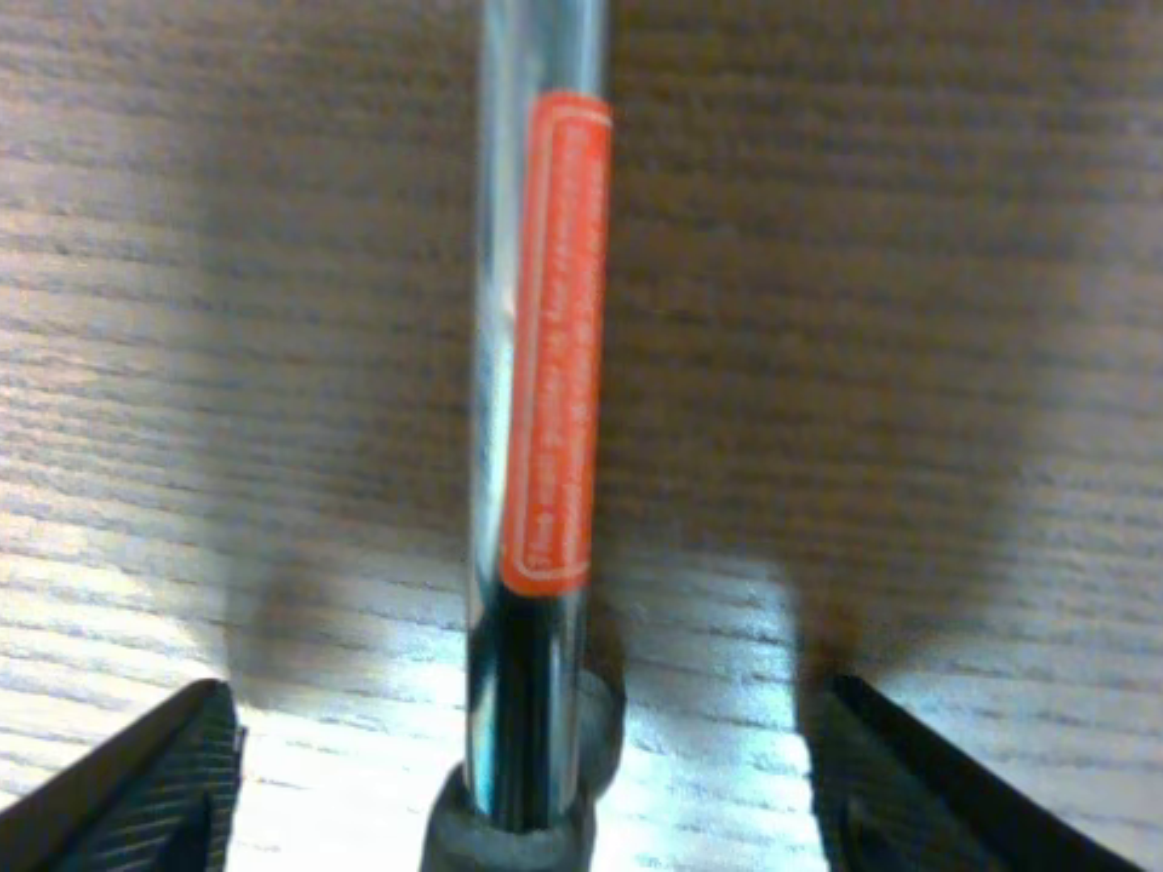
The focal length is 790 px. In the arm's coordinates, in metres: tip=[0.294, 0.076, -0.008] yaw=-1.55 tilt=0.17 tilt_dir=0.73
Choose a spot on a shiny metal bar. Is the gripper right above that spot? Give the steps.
Shiny metal bar: at (512, 701)
Spot straight below the gripper: (553, 692)
Gap right in the picture ≈ 0.000 m
Gap up in the picture ≈ 0.024 m
Picture right, in the arm's axes = (cos(yaw), sin(yaw)) = (cos(-1.55), sin(-1.55)) = (0.021, -1.000)
Picture up, in the arm's axes = (-sin(yaw), cos(yaw)) = (1.000, 0.021)
Move = gap right × picture right + gap up × picture up = 0.000 × (0.021, -1.000) + 0.024 × (1.000, 0.021) = (0.024, 0.001) m
New position = tip + move = (0.294, 0.076) + (0.024, 0.001) = (0.318, 0.077) m
Distance to move = √(0.024² + 0.001²) = 0.024 m
Lined up (within 0.02 m)? 0.024 ≥ 0.02, so no
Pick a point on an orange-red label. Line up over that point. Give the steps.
Orange-red label: at (548, 488)
Spot straight below the gripper: (553, 692)
Gap right in the picture ≈ 0.003 m
Gap up in the picture ≈ 0.041 m
Picture right, in the arm's axes = (cos(yaw), sin(yaw)) = (cos(-1.55), sin(-1.55)) = (0.021, -1.000)
Picture up, in the arm's axes = (-sin(yaw), cos(yaw)) = (1.000, 0.021)
Move = gap right × picture right + gap up × picture up = 0.003 × (0.021, -1.000) + 0.041 × (1.000, 0.021) = (0.041, -0.002) m
New position = tip + move = (0.294, 0.076) + (0.041, -0.002) = (0.335, 0.074) m
Distance to move = √(0.041² + (-0.002)²) = 0.041 m
Already lined up (within 0.02 m)? 0.041 ≥ 0.02, so no
